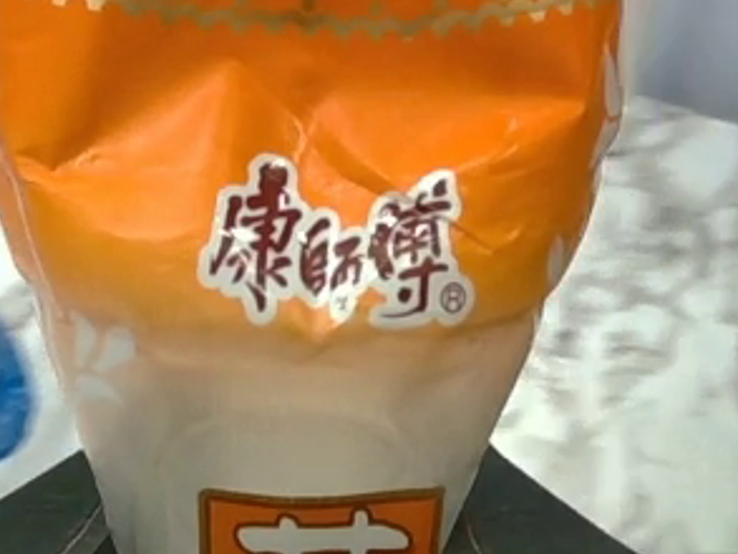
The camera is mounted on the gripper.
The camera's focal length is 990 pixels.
is the camera less than 17 centimeters away from point column 384, row 386
(yes/no)
=> yes
is the camera less than 4 centimeters away from point column 41, row 195
(yes/no)
=> no
is the camera less than 13 centimeters away from point column 182, row 283
(yes/no)
=> yes
is the camera less than 3 centimeters away from point column 379, row 426
(yes/no)
=> no
is the camera less than 70 centimeters away from point column 630, row 124
(yes/no)
=> no
is the camera less than 70 centimeters away from point column 641, row 537
(yes/no)
=> yes
Tell me how far it is between point column 630, row 124 and point column 182, row 283. No need to be exact.
=> roughly 81 centimeters
